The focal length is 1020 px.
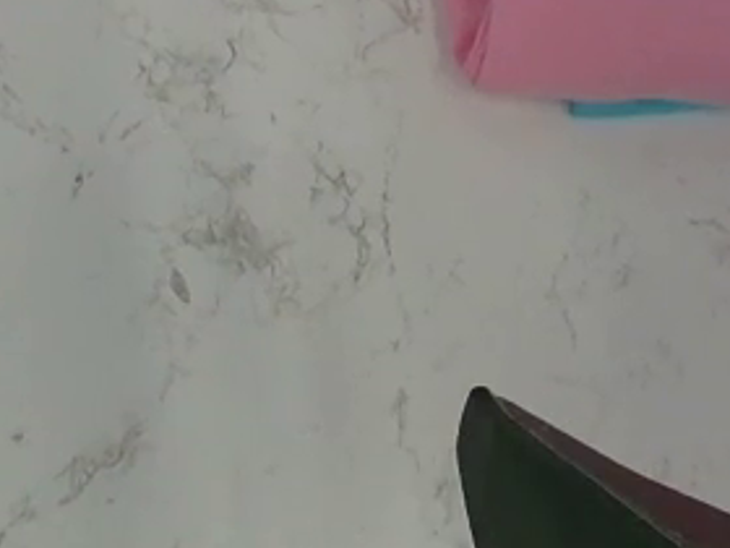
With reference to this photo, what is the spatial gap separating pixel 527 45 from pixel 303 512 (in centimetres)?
18.4

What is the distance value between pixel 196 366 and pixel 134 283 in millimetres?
39

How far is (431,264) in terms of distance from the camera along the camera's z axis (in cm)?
39.5

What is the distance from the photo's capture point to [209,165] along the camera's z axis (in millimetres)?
387

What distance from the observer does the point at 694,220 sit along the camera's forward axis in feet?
1.371

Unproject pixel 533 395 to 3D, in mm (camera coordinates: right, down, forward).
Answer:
(60, 45, 391)

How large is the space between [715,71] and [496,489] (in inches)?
11.18

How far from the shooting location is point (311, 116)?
1.309 ft

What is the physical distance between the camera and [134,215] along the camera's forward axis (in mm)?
378

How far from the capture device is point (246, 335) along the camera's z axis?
1.234 ft

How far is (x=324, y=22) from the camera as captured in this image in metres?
0.408

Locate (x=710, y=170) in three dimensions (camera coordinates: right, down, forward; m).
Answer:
(0.131, -0.040, 0.424)

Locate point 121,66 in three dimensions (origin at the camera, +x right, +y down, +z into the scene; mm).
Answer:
(-95, -81, 389)

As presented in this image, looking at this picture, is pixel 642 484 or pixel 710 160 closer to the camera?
pixel 642 484

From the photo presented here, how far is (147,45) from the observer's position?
0.393m

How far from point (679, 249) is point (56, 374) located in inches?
9.46

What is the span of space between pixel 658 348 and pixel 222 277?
0.165 m

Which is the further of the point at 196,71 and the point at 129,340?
the point at 196,71

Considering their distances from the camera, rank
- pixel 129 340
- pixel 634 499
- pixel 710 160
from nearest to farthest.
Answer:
pixel 634 499 → pixel 129 340 → pixel 710 160

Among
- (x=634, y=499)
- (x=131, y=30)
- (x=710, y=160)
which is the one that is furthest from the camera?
(x=710, y=160)

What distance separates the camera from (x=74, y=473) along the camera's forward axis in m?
0.354

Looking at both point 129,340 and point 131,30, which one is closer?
point 129,340

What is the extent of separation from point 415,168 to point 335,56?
0.180 feet
